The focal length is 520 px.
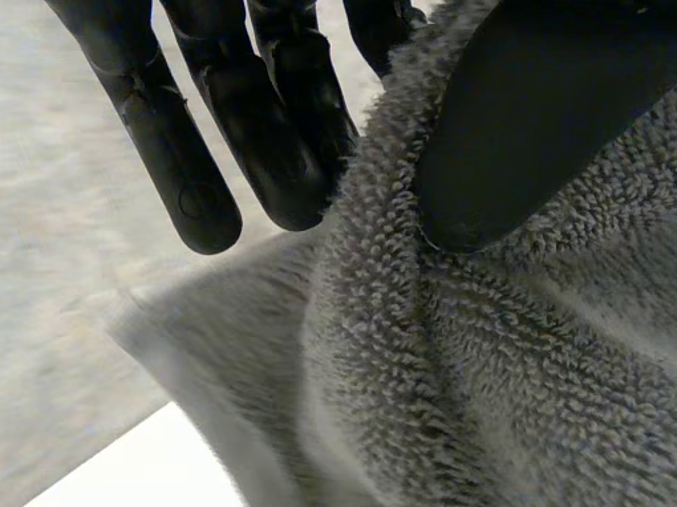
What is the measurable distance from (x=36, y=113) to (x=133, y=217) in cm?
12.7

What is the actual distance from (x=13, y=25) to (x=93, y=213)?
0.18m

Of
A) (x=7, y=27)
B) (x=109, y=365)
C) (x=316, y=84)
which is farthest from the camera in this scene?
(x=109, y=365)

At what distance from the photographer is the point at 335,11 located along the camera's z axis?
60.0 cm

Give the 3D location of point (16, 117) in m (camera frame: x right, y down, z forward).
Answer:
(-0.294, -0.125, 0.479)

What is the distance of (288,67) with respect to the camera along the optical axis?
141 millimetres

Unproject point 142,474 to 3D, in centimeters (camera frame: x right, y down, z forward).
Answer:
(-17.0, 19.2, 46.4)

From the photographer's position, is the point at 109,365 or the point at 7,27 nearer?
the point at 7,27

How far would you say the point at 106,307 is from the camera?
532 millimetres

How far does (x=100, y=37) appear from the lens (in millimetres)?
113

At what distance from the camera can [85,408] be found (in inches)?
21.02

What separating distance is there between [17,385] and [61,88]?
11.20 inches

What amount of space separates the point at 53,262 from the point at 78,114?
14.3cm

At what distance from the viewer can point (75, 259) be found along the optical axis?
20.26 inches

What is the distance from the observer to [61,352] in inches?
20.44

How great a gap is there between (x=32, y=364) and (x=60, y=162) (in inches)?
7.66

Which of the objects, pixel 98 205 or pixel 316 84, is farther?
pixel 98 205

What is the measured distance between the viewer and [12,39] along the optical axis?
0.47m

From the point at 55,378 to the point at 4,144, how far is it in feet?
0.74

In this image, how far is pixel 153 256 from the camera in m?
0.55

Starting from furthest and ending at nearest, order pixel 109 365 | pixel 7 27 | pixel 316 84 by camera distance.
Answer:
pixel 109 365
pixel 7 27
pixel 316 84

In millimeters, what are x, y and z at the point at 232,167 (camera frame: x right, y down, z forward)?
(-114, -93, 569)
